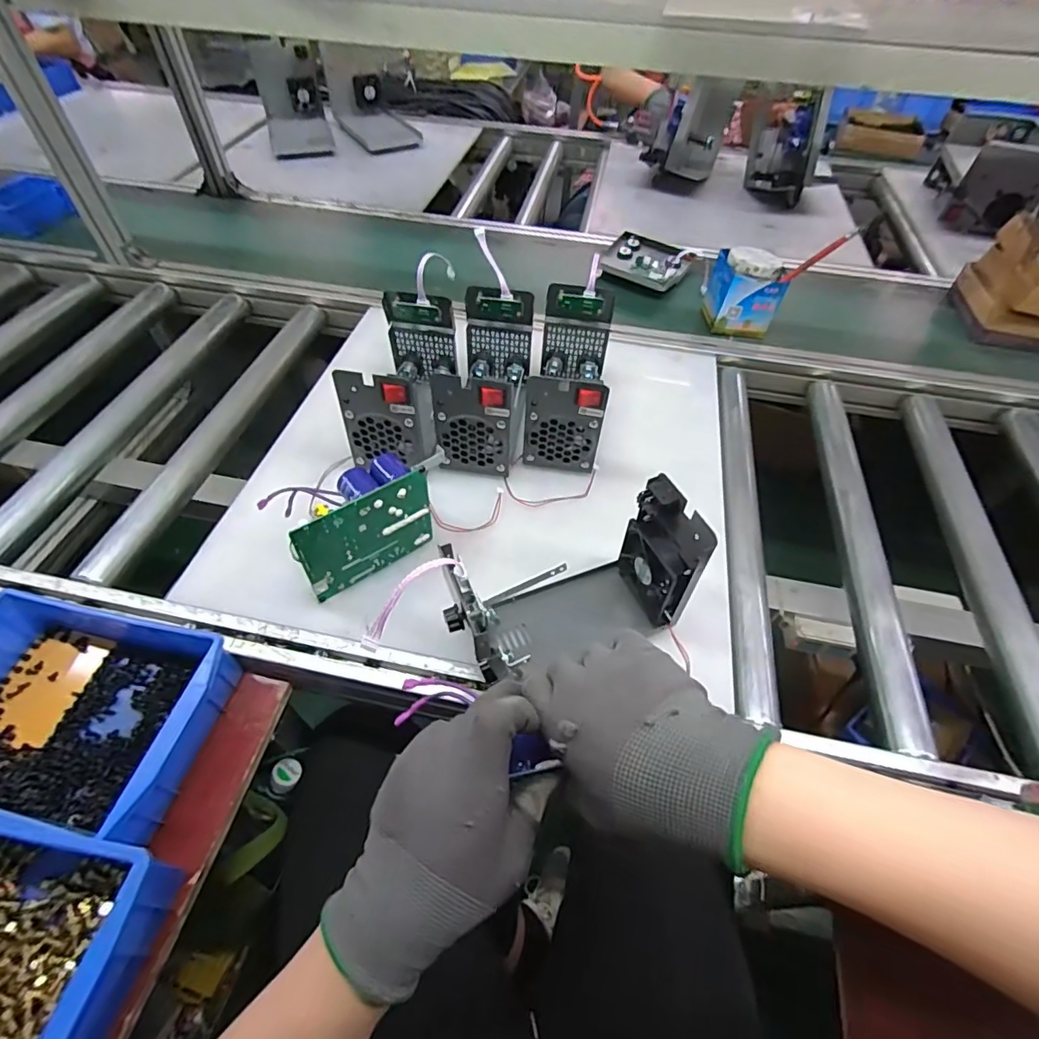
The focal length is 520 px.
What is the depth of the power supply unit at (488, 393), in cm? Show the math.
Endpoints: (490, 287), (471, 473)
Real size ~ 24.4 cm
Size in the image = sqrt((490 - 471)**2 + (473 - 287)**2) = 187 px
Depth = focal length * real size / size in the image = 520 * 24.4 / 187 = 67.9 cm
